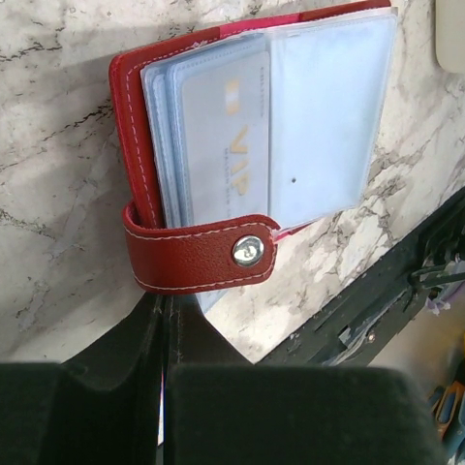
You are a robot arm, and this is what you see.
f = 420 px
Prompt: Is the white credit card at (226, 92) less than 40 millimetres from where the fingers end? True or false?
Response: False.

Prompt: Is the small red folding card holder at (183, 262) less than 60 millimetres from where the fingers end? True or false?
Response: True.

